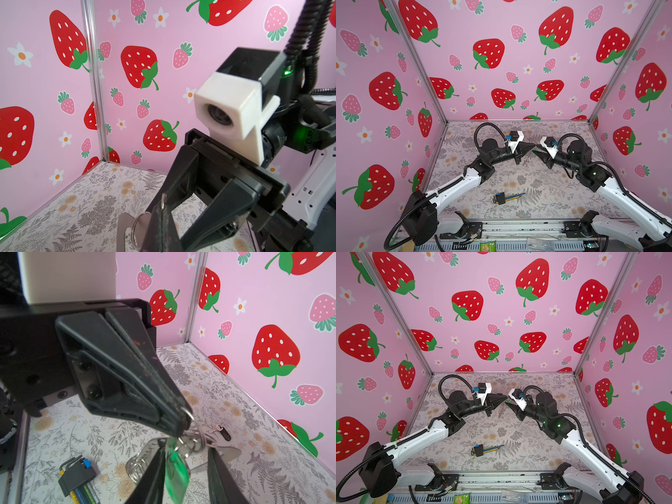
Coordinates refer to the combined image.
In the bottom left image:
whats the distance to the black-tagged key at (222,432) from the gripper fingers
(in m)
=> 0.417 m.
